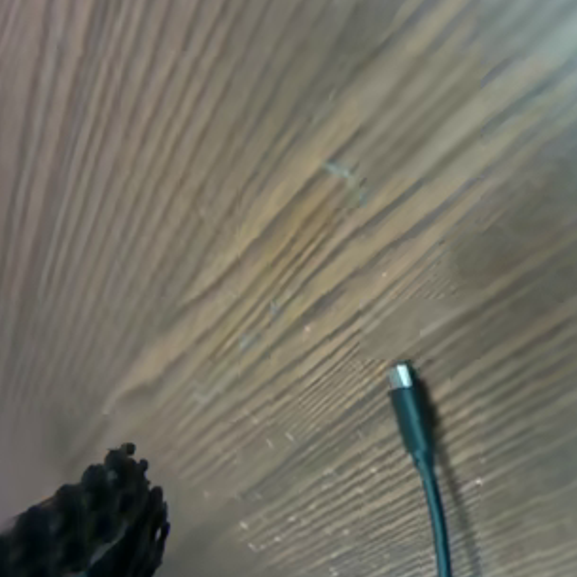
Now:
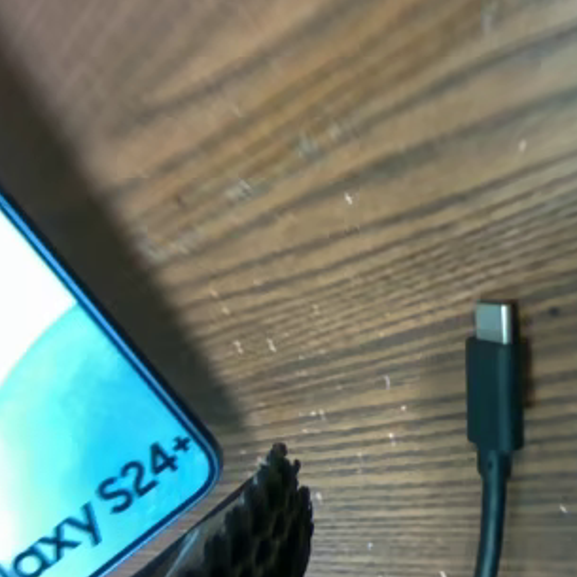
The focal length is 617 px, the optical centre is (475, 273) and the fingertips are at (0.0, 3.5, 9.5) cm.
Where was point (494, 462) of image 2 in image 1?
[420, 458]
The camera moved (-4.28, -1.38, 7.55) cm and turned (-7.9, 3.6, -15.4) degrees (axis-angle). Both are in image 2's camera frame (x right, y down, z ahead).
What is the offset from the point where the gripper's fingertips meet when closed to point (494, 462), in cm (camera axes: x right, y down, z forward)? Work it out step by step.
In image 1: (420, 458)
Lens distortion: small
Without the rotation = (420, 458) rotated by (7.9, -3.6, 15.4) degrees = (348, 345)
Shift in x = 348 - 494 = -146 px
Pixels from centre = 348 - 475 = -127 px
Depth = (focal length * move right - pixels from centre * move ahead) / shift = (617 * (-4.28) - (-127) * 7.55) / (-146) = (-2640.76 - (-958.85)) / (-146) = -1681.91 / (-146) = 11.5 cm
Right of the camera = (x - centre x) * depth / focal length = (494 - 475) * 11.5 / 617 = 0.4 cm
Down from the camera = (y - centre y) * depth / focal length = (462 - 273) * 11.5 / 617 = 3.5 cm
From the fingertips = (right, down, depth) - fingertips = (0.4, 3.5, 11.5) - (0.0, 3.5, 9.5) = (0.4, 0.0, 2.0) cm
Would closing now pinch that exact spot? no
